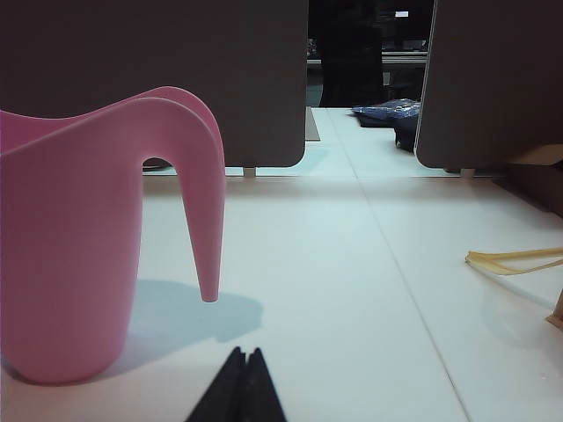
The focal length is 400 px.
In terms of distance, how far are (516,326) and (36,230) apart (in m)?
0.403

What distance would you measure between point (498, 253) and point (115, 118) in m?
0.466

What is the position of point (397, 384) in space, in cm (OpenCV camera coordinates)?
(8.7, 13.7, 31.5)

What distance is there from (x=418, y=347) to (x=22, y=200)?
0.319 m

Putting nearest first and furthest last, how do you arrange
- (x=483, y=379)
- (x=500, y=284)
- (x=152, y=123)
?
1. (x=152, y=123)
2. (x=483, y=379)
3. (x=500, y=284)

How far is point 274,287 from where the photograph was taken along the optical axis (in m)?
0.430

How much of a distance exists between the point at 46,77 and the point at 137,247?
52.2cm

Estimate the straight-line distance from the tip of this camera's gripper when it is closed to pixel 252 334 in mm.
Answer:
279

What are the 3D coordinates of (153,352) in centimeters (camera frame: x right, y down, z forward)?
(-11.3, 12.1, 34.2)

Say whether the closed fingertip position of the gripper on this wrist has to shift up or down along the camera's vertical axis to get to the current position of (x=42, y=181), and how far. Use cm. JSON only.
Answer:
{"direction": "up", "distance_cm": 5.3}

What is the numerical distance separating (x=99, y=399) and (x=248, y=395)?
10.68 inches

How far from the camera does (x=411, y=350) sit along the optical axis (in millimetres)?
348

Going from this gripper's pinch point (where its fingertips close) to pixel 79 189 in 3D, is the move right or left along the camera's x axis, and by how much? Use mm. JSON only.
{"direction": "left", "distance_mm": 114}

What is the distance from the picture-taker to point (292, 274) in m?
0.454

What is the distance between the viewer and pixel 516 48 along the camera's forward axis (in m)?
0.633

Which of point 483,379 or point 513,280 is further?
point 513,280

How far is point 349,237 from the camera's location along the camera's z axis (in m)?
0.536

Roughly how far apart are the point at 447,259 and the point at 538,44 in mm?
402

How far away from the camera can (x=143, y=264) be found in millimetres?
470

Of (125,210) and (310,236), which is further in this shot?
(310,236)

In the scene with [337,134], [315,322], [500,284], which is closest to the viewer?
[315,322]

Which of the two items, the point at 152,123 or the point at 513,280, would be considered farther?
the point at 513,280

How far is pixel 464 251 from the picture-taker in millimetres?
508

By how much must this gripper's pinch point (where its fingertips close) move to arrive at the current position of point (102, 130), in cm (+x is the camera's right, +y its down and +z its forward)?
(-9.7, -8.3, 13.5)

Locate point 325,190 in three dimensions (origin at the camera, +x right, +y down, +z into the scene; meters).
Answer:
(0.067, -0.034, 0.696)

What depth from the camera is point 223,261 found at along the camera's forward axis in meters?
0.478

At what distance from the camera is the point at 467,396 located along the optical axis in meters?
0.305
